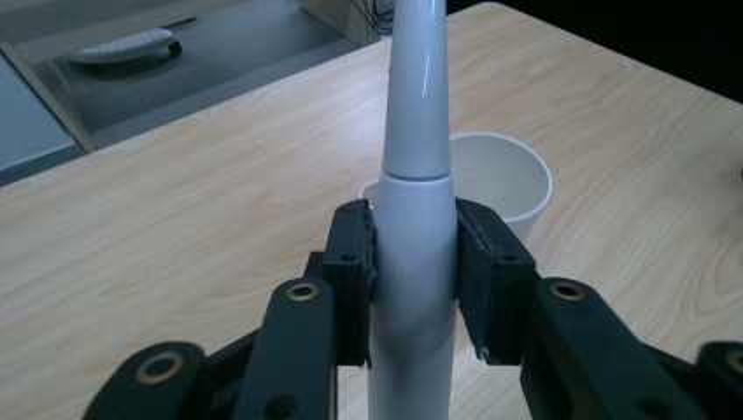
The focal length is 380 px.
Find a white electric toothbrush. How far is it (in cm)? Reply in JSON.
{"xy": [414, 217], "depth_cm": 9.0}
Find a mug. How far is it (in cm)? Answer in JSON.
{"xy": [503, 179], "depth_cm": 26.8}
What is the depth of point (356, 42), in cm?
177.7
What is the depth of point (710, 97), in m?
0.436
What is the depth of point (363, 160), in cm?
38.1
